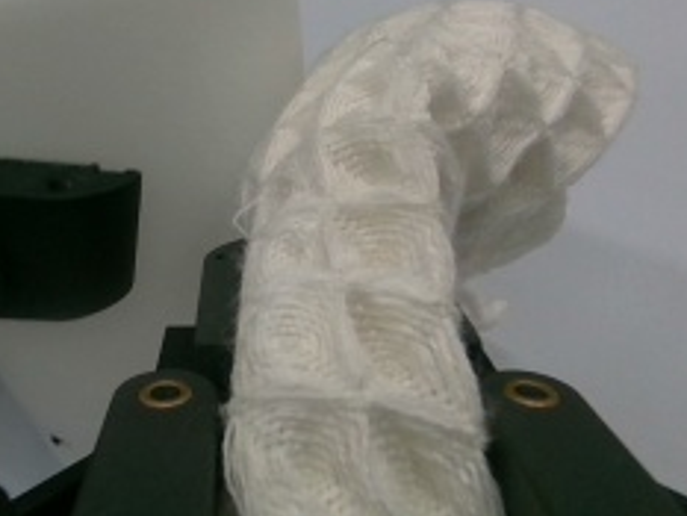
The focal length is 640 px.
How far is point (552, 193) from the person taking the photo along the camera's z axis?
115 millimetres

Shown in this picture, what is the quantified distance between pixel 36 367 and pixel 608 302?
0.159 metres

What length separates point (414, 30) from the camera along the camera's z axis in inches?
4.12

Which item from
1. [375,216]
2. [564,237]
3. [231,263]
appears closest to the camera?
[375,216]

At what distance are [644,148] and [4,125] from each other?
0.717 feet

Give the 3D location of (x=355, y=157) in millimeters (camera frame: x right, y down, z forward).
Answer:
(1, -14, 89)

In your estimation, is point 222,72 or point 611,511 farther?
point 222,72

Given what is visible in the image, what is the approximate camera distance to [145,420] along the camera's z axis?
6.9 cm

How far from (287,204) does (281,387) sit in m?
0.028

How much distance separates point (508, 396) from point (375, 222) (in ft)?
0.087

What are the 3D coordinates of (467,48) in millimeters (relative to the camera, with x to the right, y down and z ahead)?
(18, -32, 101)

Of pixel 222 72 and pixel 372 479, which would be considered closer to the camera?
pixel 372 479

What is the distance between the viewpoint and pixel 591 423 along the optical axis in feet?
0.244

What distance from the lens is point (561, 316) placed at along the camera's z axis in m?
0.196

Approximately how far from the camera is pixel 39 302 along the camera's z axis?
110 mm

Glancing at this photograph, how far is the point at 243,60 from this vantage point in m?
0.121

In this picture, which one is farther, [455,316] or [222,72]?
[222,72]

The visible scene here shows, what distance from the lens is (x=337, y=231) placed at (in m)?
0.084

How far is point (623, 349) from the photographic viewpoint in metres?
0.188

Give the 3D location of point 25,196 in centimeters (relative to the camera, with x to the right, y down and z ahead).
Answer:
(-5.3, -1.0, 10.0)

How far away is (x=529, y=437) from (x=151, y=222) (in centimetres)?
8.1

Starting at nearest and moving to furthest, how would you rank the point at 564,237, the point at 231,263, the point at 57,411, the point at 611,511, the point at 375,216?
1. the point at 611,511
2. the point at 375,216
3. the point at 231,263
4. the point at 57,411
5. the point at 564,237
